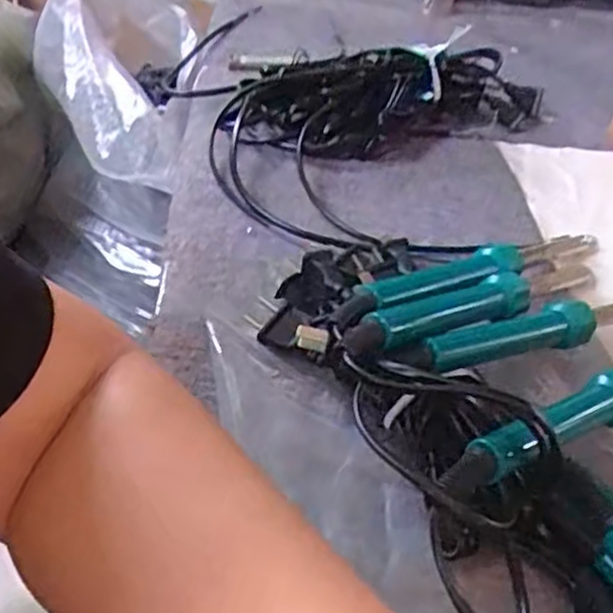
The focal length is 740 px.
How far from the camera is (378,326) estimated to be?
0.305m

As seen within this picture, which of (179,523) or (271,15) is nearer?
(179,523)

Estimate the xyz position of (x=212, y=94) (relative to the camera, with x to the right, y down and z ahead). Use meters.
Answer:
(-0.072, -0.162, 0.572)

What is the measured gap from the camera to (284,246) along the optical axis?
45.5cm

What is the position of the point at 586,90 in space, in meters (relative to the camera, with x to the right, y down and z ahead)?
(0.242, -0.187, 0.638)

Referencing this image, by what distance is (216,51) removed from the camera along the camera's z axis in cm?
65.5

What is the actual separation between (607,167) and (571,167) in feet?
0.099

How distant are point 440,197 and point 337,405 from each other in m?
0.211

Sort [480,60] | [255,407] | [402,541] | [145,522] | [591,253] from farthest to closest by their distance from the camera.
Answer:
[480,60]
[591,253]
[255,407]
[402,541]
[145,522]

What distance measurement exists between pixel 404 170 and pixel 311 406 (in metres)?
0.232

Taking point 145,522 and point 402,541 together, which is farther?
point 402,541

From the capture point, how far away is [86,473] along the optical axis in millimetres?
248

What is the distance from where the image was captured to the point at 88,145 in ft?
1.894

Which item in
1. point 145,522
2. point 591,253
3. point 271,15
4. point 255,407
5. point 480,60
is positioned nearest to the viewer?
point 145,522

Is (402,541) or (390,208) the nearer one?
(402,541)

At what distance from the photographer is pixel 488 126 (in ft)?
1.894

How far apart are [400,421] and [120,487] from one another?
0.131 m

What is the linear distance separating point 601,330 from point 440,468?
0.143 m

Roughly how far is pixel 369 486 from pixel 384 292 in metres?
0.088

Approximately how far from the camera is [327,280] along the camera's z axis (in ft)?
1.263

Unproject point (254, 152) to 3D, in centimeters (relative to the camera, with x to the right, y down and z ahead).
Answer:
(-3.7, -10.8, 52.3)

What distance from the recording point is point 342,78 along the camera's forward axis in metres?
0.540

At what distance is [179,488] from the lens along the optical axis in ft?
0.818
